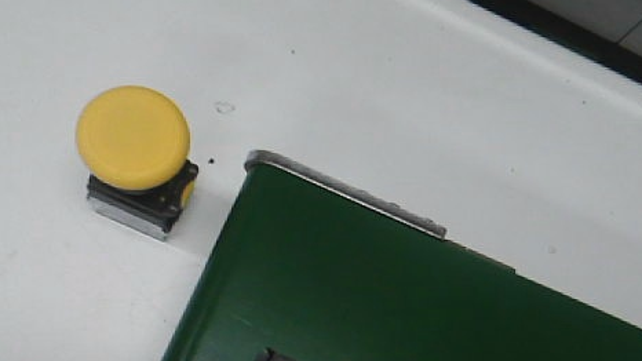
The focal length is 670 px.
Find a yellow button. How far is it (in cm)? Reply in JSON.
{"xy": [132, 132], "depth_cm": 23.8}
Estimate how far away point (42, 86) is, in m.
0.31
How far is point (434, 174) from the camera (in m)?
0.35
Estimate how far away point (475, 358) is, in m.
0.26
